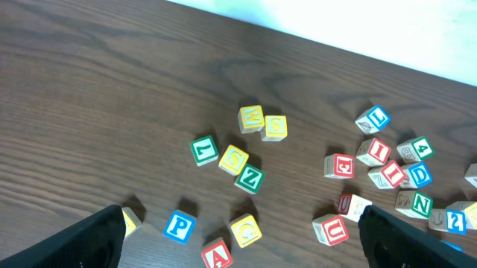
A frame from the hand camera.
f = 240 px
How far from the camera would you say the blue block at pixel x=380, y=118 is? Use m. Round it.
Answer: 0.36 m
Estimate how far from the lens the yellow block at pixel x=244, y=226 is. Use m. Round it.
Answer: 0.30 m
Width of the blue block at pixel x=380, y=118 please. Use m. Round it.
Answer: 0.03 m
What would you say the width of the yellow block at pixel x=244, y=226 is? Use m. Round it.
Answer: 0.03 m
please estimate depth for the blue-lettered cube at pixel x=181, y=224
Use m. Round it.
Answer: 0.29 m
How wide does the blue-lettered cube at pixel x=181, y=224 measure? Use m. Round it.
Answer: 0.03 m
